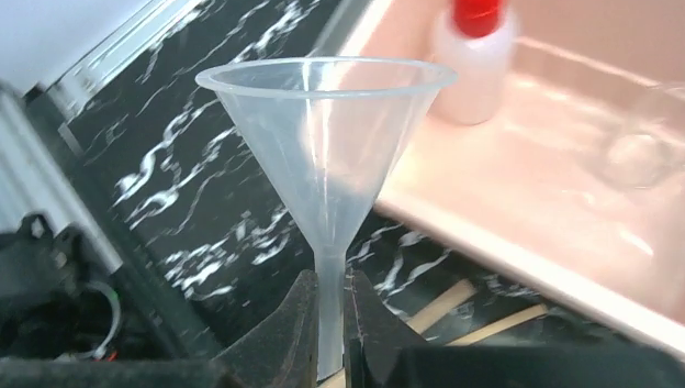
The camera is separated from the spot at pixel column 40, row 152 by 0.510 m.
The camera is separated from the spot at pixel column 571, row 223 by 0.378 m.
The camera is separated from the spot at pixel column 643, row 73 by 0.362 m.
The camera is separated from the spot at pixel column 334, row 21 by 0.485 m.
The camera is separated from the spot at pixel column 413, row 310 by 0.380 m.
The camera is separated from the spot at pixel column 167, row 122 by 0.488 m.
